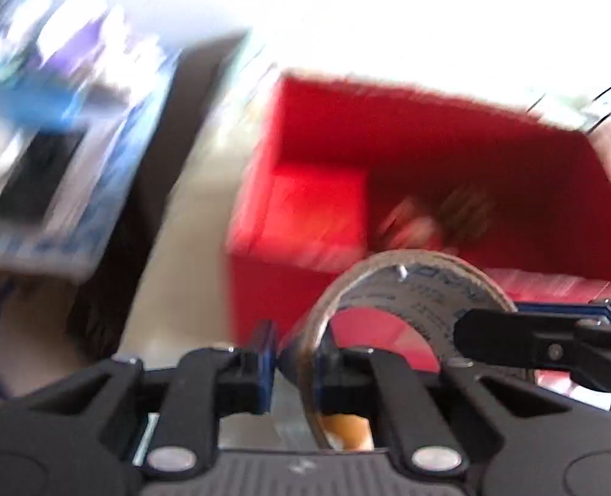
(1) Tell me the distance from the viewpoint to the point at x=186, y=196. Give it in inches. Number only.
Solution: 17.3
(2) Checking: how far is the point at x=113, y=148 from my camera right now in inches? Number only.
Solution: 19.5
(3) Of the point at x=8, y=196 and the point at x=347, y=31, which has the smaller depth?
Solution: point at x=8, y=196
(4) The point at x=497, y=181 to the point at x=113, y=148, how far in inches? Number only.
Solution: 17.0
